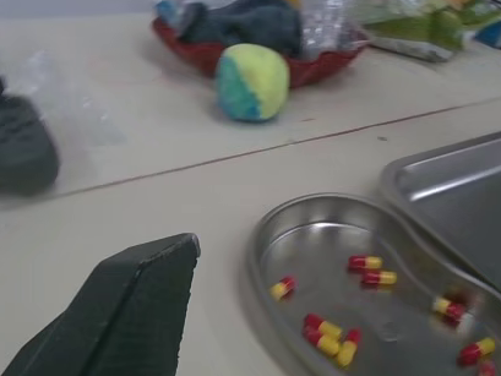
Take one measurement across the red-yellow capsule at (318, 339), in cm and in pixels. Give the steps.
Real size ≈ 2.0 cm
Edges: (303, 332), (338, 350)
Size in the image = √((338 - 303)² + (350 - 332)²) = 39 px
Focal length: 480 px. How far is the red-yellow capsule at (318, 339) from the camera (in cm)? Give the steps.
Distance from the camera = focal length × real size / size in the image = 480 × 2.0 / 39 = 24.6 cm
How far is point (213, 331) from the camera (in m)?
0.246
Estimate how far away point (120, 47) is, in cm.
56.4
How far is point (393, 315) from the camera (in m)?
0.275
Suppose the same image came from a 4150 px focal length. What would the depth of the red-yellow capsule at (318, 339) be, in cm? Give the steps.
Distance from the camera = focal length × real size / size in the image = 4150 × 2.0 / 39 = 212.8 cm
